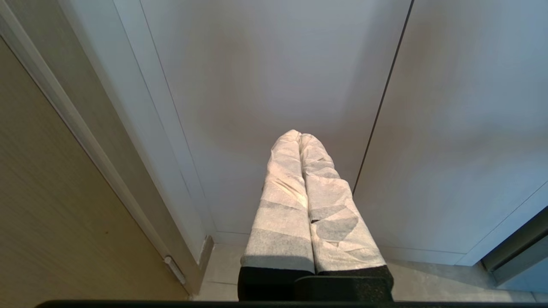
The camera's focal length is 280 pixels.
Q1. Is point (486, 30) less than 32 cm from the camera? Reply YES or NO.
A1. NO

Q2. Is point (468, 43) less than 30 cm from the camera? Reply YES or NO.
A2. NO

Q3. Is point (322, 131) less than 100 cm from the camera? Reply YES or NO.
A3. YES

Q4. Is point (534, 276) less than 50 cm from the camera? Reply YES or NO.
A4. NO

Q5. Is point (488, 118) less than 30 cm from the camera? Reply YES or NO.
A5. NO

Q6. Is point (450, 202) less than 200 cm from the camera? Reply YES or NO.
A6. YES

